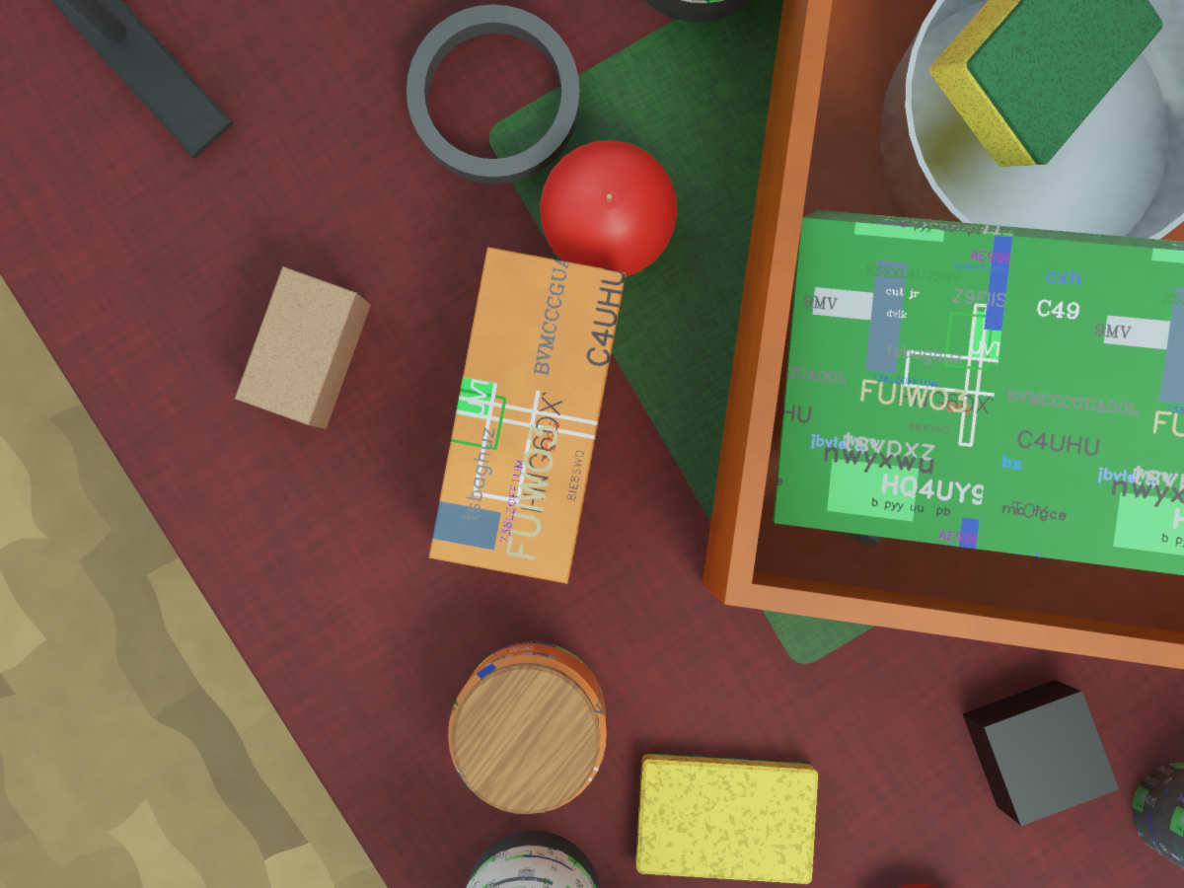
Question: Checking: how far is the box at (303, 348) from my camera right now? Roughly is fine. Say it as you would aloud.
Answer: Ninety-three centimetres

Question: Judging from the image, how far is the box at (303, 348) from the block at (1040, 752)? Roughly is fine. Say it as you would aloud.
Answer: Forty-five centimetres

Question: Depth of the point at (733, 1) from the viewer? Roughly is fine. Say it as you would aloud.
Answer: Ninety-seven centimetres

